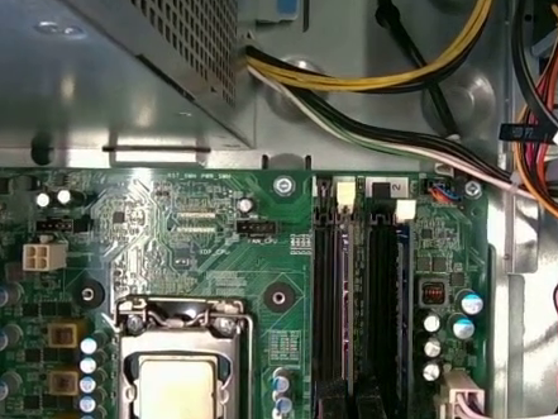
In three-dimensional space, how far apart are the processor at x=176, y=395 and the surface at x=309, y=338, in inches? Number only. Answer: 2.1
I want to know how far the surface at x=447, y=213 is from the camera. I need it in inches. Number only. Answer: 7.4
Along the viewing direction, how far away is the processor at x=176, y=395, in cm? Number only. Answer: 19.3
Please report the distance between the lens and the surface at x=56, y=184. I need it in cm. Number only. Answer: 20.4
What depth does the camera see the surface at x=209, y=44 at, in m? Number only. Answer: 0.131
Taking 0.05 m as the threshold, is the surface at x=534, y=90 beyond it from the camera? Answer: yes
